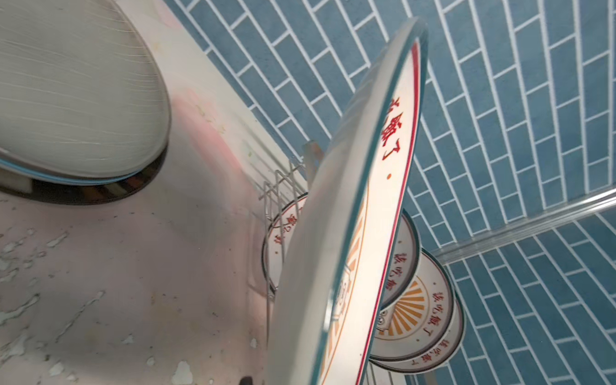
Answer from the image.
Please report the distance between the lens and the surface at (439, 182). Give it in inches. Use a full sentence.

The surface at (439, 182) lies at roughly 30.5 in from the camera.

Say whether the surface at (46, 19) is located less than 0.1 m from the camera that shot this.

No

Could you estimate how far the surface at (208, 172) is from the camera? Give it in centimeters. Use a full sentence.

The surface at (208, 172) appears at a camera distance of 37.8 cm.

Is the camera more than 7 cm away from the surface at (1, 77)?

Yes

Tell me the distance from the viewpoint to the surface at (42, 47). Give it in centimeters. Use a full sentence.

From where the picture was taken, the surface at (42, 47) is about 20.5 cm away.

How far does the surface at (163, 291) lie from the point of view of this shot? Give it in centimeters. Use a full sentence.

Measured from the camera, the surface at (163, 291) is 24.0 cm away.

